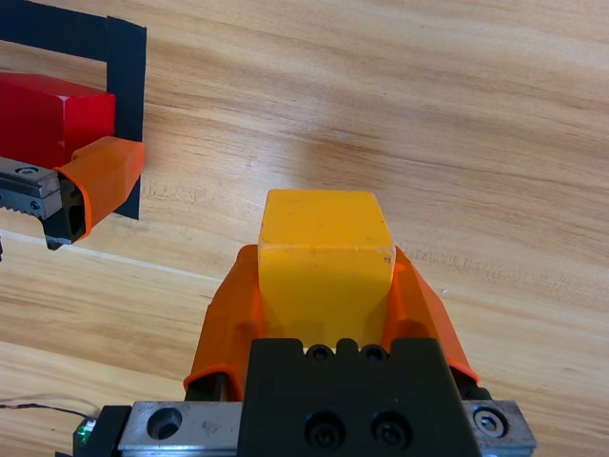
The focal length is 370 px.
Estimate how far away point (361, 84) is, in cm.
18.1
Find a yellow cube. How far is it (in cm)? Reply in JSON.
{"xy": [326, 251], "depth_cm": 10.8}
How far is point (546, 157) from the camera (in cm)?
18.8
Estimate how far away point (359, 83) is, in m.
0.181
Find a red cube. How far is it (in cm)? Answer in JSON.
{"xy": [51, 116], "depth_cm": 15.8}
